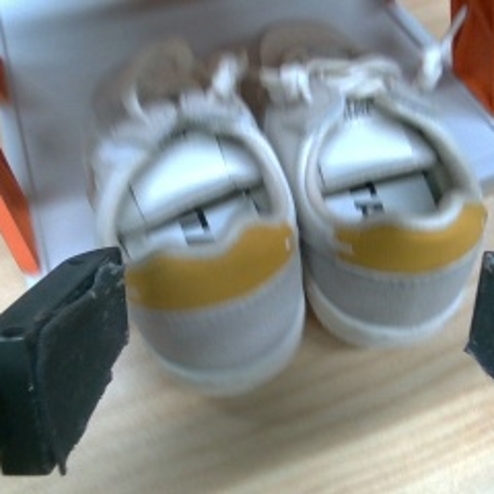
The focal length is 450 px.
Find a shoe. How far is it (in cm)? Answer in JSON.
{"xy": [383, 184], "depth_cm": 15.5}
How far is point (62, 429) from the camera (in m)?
0.071
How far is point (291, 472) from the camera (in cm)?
16.1
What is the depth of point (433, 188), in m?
0.155
